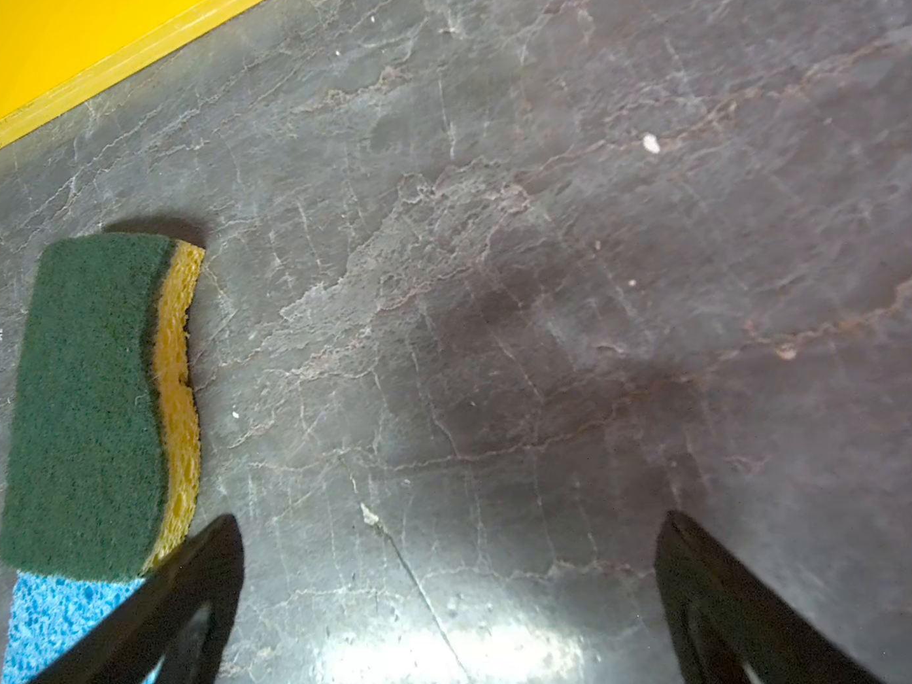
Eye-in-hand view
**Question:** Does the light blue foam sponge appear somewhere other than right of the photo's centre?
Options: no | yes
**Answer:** yes

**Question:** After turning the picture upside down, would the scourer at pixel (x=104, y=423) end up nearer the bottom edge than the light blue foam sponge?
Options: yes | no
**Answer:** yes

